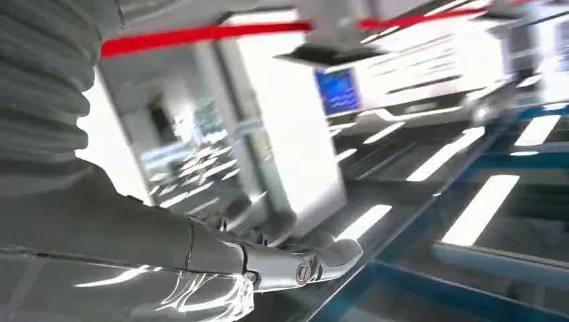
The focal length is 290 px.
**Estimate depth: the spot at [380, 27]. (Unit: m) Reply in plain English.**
The spot at [380, 27] is at a depth of 1.59 m.

